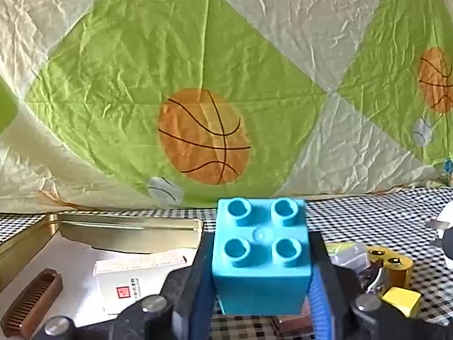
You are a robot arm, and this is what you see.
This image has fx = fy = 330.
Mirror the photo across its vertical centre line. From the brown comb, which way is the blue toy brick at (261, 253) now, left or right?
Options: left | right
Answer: left
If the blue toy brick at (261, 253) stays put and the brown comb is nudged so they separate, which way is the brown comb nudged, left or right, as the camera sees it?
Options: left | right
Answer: left
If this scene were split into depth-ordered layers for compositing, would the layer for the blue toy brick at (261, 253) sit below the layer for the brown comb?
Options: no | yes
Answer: no
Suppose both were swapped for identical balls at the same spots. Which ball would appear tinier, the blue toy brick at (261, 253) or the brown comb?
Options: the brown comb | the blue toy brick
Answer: the brown comb
